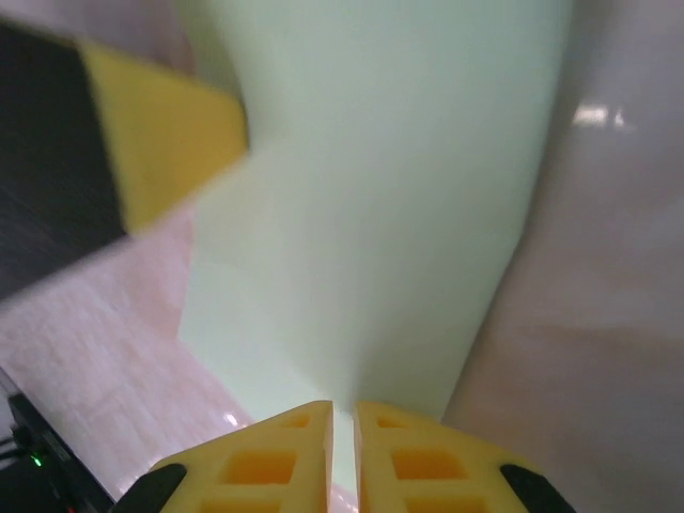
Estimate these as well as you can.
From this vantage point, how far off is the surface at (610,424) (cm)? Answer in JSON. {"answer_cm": 7.2}
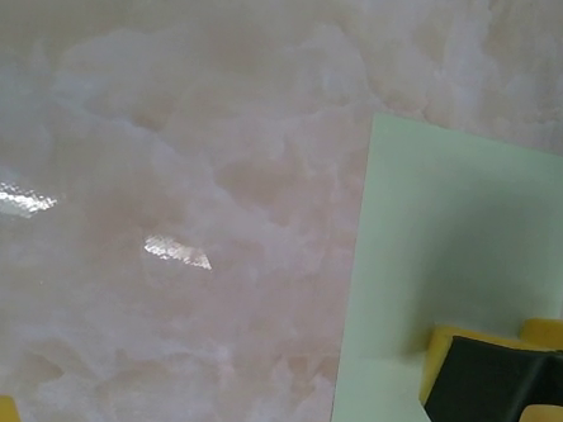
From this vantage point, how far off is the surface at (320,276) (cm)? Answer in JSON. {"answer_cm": 19.8}
